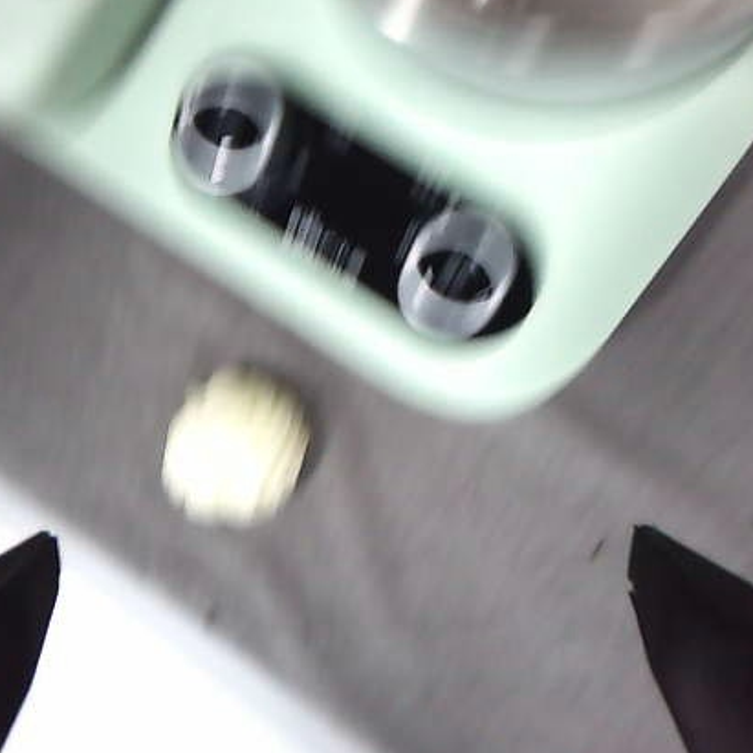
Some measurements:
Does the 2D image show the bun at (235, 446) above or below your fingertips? Above
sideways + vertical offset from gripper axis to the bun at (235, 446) 0.042 meters to the left, then 0.073 meters down
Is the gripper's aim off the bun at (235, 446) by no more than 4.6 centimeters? No
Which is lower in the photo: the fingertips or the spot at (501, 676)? The spot at (501, 676)
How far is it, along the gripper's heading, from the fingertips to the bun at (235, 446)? Roughly 0.177 meters
